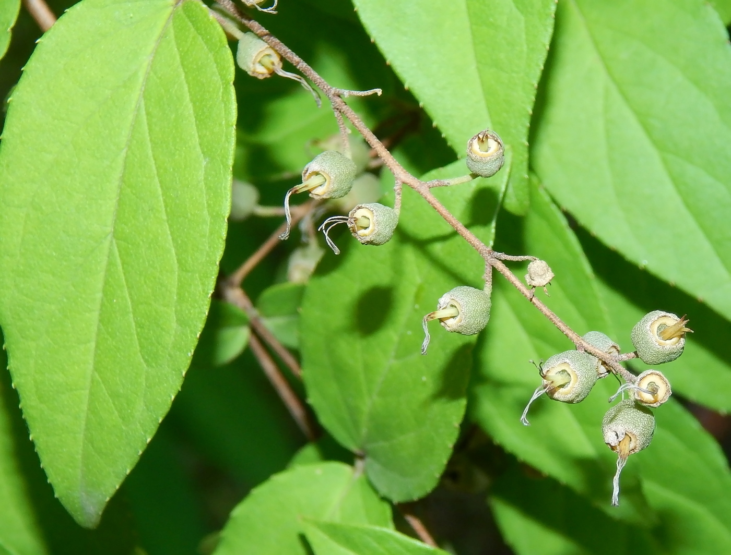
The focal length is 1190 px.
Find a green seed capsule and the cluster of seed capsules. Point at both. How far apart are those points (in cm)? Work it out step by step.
Green seed capsule: at (626, 434), depth ≈ 10.3 cm
Cluster of seed capsules: at (474, 303), depth ≈ 10.6 cm
Difference across the image ≈ 1.7 cm
Depth difference = 10.6 - 10.3 = 0.3 cm
Straight-line distance = √(difference across the image² + depth difference²) = √(1.7² + 0.3²) = 1.7 cm
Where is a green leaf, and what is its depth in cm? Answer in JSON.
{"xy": [391, 337], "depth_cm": 12.7}
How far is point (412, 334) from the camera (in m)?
0.12
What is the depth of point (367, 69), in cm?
14.8
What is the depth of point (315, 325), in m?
0.13
